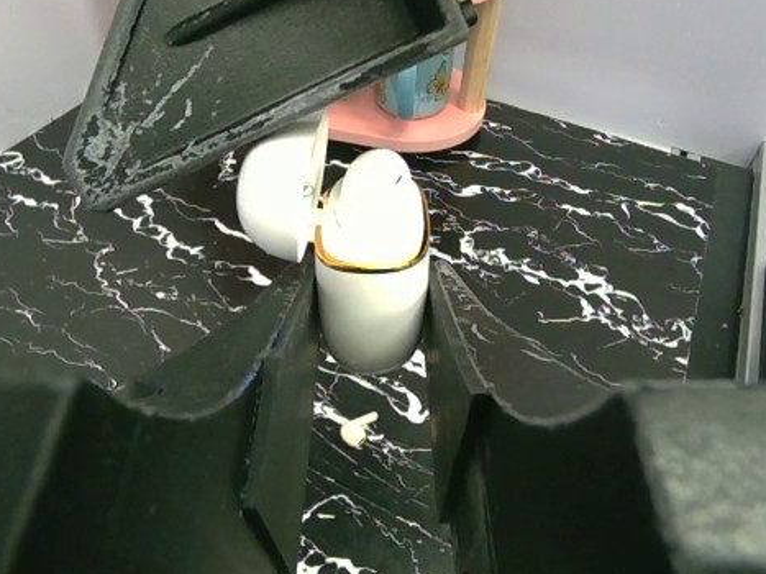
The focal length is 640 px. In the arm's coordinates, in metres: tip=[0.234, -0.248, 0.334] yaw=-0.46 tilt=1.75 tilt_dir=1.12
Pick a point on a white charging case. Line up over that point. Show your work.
White charging case: at (369, 253)
Where the gripper would land: (369, 275)
Gap right in the picture ≈ 0.000 m
Gap up in the picture ≈ -0.020 m, ignoring height (the point only appears above the landing spot because of the viewpoint)
Picture right, in the arm's axes = (cos(yaw), sin(yaw)) = (cos(-0.46), sin(-0.46)) = (0.896, -0.444)
Picture up, in the arm's axes = (-sin(yaw), cos(yaw)) = (0.444, 0.896)
Move = gap right × picture right + gap up × picture up = 0.000 × (0.896, -0.444) + (-0.020) × (0.444, 0.896) = (-0.009, -0.018) m
Target = tip + move = (0.234, -0.248) + (-0.009, -0.018) = (0.225, -0.266) m
Length of the move = √((-0.009)² + (-0.018)²) = 0.02012 m
Already lined up (within 0.02 m)? 0.02012 ≥ 0.02, so no
